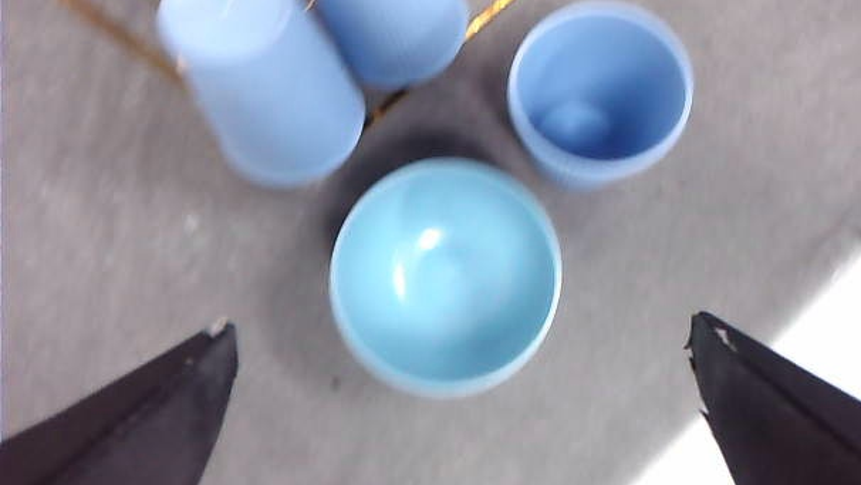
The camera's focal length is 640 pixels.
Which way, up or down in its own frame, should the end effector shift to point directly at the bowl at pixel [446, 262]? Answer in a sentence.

In the gripper's frame, pointing straight at the bowl at pixel [446, 262] requires the gripper to move down.

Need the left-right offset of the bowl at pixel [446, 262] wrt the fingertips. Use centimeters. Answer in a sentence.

In the left-right direction, the bowl at pixel [446, 262] is displaced from the claw by 1.2 cm left.

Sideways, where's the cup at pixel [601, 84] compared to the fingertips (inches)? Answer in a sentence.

Laterally, the cup at pixel [601, 84] lies away from the gripper tips by 3.1 in right.

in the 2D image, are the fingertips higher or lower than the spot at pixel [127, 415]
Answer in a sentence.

In the 2D image, the fingertips appear higher than the spot at pixel [127, 415].

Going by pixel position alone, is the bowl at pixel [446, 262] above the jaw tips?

Yes.

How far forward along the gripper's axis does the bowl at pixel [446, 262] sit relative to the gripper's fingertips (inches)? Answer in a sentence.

The approach-axis offset between the TCP and the bowl at pixel [446, 262] is 9.3 in.

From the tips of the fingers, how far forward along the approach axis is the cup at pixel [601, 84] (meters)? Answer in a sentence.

Ignoring sideways offset, the cup at pixel [601, 84] is ahead of the fingertips along the gripper's pointing direction by 0.263 m.

